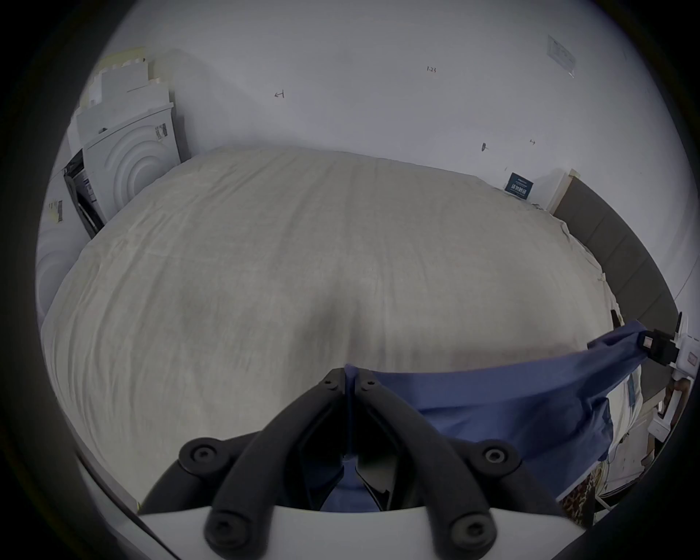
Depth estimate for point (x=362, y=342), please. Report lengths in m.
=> 0.252
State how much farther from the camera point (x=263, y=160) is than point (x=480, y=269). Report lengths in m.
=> 0.272
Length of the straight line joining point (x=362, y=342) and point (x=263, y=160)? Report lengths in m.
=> 0.730
